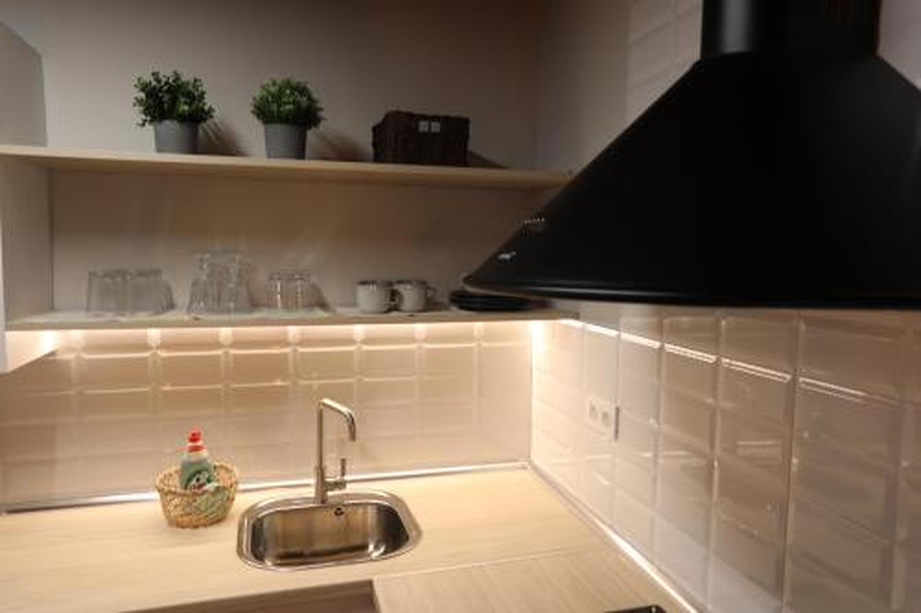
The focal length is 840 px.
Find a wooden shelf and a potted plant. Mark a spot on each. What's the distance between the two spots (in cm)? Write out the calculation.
Wooden shelf: at (271, 319), depth ≈ 207.7 cm
Potted plant: at (172, 111), depth ≈ 206.2 cm
Difference in the image plane ≈ 56.5 cm
Depth difference = 207.7 − 206.2 = 1.5 cm
Distance = √(difference in the image plane² + depth difference²) = √(56.5² + 1.5²) = 56.5 cm
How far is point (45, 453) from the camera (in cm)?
223.7
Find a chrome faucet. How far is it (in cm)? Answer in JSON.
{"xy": [321, 466], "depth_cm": 225.2}
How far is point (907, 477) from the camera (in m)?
1.388
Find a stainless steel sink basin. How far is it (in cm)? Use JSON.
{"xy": [325, 531], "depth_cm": 229.5}
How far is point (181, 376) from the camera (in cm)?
230.4
